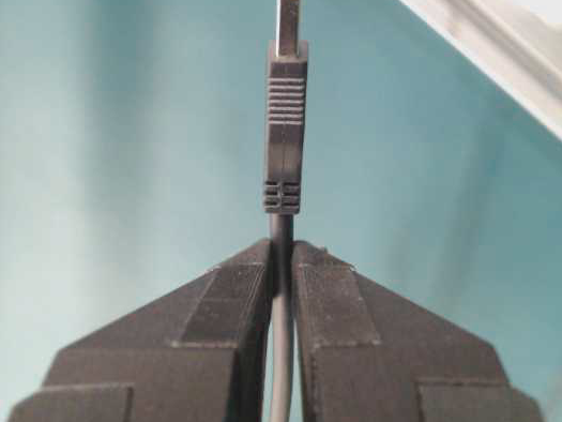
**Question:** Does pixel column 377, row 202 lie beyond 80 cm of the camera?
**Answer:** no

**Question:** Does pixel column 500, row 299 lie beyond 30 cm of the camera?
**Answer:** yes

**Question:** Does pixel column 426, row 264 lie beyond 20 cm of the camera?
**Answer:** yes

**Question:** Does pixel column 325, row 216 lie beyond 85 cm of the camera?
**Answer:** no

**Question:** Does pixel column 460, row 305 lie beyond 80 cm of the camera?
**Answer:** no

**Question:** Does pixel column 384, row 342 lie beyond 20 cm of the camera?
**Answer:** no

